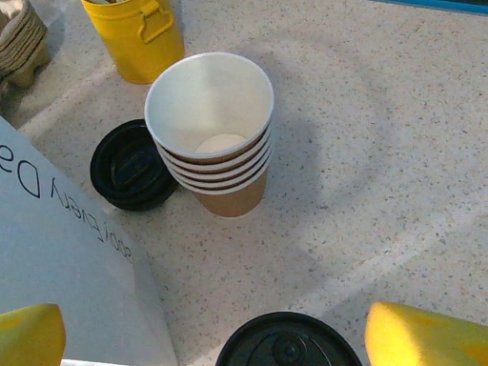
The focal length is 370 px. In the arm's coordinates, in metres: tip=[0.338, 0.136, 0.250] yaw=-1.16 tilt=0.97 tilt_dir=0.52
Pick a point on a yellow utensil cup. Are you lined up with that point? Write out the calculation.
Yellow utensil cup: pixel (135, 18)
Going straight down, the gripper lands at: (252, 358)
Error right in the image ≈ -0.099 m
Error up in the image ≈ 0.315 m
Image right, in the arm's axes = (cos(yaw), sin(yaw)) = (cos(-1.16), sin(-1.16)) = (0.399, -0.917)
Image up, in the arm's axes = (-sin(yaw), cos(yaw)) = (0.917, 0.399)
Move = error right · image right + error up · image up = -0.099 · (0.399, -0.917) + 0.315 · (0.917, 0.399) = (0.249, 0.216) m
Target = tip + move = (0.338, 0.136) + (0.249, 0.216) = (0.587, 0.352) m
Length of the move = √(0.249² + 0.216²) = 0.330 m
Lined up (within 0.02 m)? 0.330 ≥ 0.02, so no
